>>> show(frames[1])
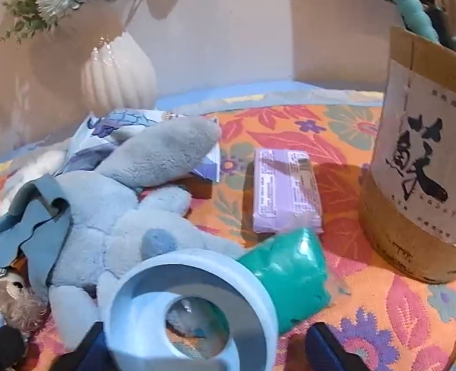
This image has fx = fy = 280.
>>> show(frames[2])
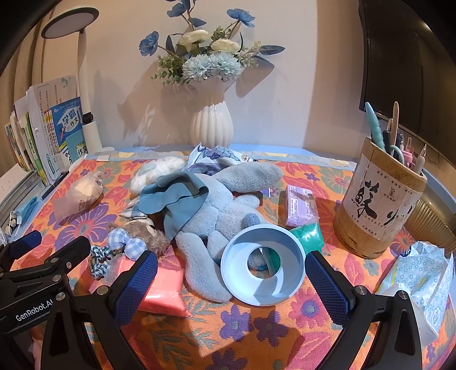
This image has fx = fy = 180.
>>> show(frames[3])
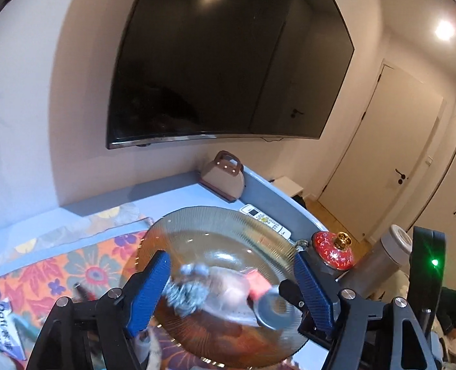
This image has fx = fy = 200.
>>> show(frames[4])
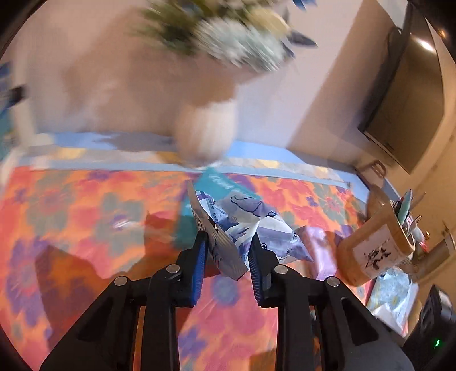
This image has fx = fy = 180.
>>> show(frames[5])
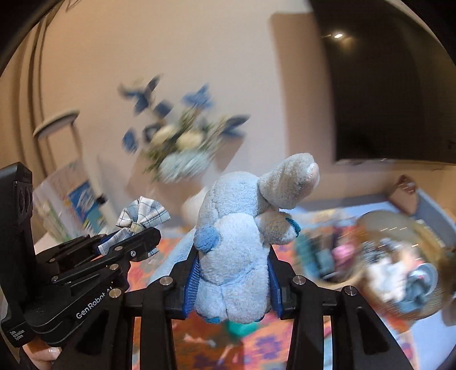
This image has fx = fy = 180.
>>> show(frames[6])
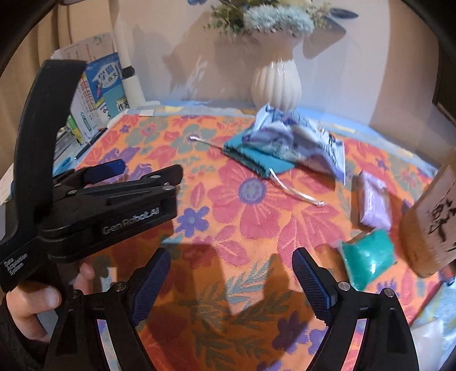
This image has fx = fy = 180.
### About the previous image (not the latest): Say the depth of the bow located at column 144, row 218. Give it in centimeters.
15.6 cm

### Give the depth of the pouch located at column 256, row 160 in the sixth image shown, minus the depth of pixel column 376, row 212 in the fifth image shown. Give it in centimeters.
-10.3 cm

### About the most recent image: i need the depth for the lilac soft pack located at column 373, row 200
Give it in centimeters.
14.1 cm

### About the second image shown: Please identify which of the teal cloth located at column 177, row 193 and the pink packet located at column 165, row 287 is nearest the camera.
The pink packet

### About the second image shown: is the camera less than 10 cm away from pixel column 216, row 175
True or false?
False

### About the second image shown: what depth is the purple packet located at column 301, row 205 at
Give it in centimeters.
20.9 cm

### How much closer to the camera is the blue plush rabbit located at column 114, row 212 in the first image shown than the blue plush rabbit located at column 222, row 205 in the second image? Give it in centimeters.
4.0 cm

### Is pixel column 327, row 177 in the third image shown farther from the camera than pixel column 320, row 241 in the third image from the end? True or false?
True

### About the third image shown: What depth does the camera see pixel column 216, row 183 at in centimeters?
51.4 cm

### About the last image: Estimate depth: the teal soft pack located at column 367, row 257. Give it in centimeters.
10.2 cm

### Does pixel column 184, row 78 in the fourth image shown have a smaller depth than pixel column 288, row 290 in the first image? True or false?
False

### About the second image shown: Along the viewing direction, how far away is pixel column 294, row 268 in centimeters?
13.3 cm

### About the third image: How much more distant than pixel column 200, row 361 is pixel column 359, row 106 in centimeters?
150.1 cm

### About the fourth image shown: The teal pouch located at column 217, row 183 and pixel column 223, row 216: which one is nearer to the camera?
Pixel column 223, row 216

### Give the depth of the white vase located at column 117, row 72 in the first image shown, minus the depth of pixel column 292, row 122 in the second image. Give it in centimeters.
-14.0 cm

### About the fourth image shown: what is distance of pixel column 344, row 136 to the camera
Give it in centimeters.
44.6 cm

